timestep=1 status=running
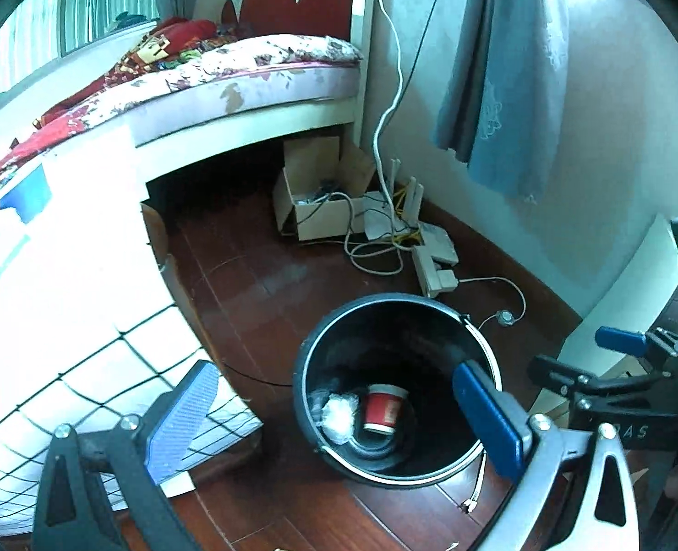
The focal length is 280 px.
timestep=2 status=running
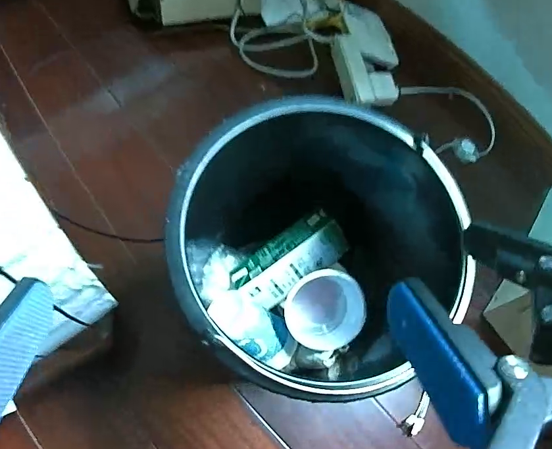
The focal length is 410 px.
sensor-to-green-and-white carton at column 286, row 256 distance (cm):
43.1
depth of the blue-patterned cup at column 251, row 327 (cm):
40.1
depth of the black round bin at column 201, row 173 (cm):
28.7
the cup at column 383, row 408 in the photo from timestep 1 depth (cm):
42.8
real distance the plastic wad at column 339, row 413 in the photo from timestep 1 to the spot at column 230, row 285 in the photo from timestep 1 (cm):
42.4
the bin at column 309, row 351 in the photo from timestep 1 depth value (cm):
30.0
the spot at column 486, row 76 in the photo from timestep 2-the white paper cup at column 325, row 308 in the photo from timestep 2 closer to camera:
white paper cup at column 325, row 308 in the photo from timestep 2
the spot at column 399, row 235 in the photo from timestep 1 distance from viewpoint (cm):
77.4
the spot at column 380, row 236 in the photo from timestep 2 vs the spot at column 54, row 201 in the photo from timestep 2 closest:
spot at column 380, row 236 in the photo from timestep 2
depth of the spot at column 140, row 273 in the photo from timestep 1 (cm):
10.7
